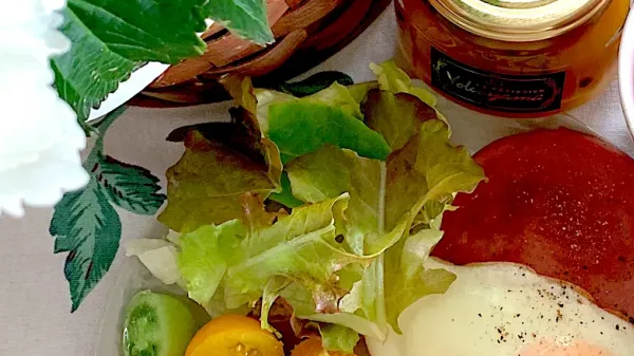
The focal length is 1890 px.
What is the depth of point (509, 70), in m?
0.595
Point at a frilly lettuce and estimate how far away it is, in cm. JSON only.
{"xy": [332, 198], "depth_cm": 60.5}
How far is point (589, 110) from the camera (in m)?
0.637
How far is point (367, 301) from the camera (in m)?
0.609
